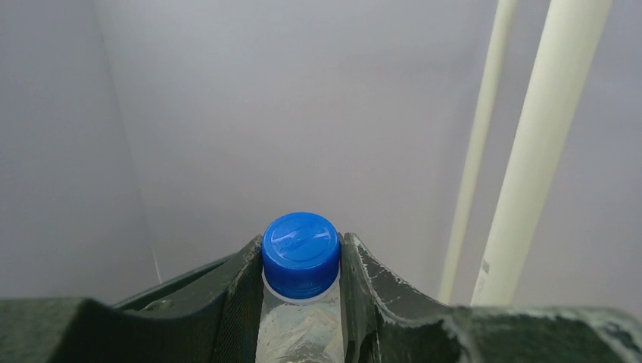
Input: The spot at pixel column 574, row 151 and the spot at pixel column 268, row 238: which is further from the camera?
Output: The spot at pixel column 574, row 151.
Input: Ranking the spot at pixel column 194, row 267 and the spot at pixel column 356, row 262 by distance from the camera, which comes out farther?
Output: The spot at pixel column 194, row 267.
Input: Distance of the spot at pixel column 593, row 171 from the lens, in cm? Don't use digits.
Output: Sixty-one centimetres.
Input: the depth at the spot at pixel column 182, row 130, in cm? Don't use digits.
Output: Sixty-four centimetres.
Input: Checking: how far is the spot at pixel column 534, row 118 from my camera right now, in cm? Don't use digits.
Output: Eighteen centimetres.
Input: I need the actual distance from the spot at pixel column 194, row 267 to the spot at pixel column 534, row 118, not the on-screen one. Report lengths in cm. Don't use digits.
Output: Seventy-six centimetres.
